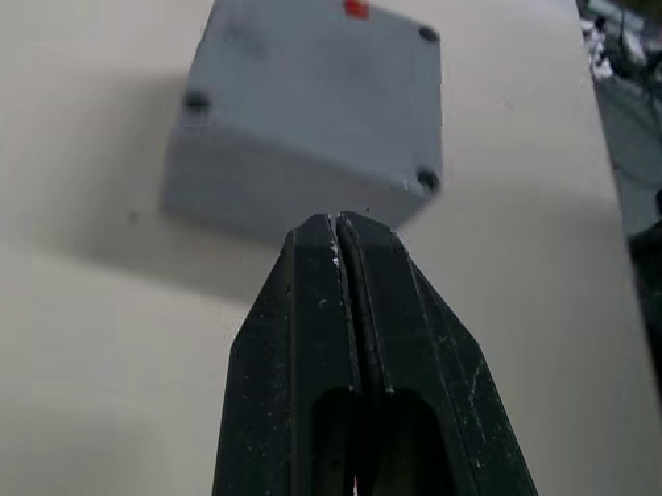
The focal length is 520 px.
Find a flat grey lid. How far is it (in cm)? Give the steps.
Pixel: (318, 50)
Edges: (204, 35), (439, 109)
Span in the image = sqrt((439 - 204)^2 + (109 - 35)^2) = 246 px
Actual span: about 6.9 cm
Depth = focal length * actual span / span in the image = 520 * 6.9 / 246 = 14.6 cm
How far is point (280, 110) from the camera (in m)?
0.13
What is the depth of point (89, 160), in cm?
15.4
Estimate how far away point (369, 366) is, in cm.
6.0
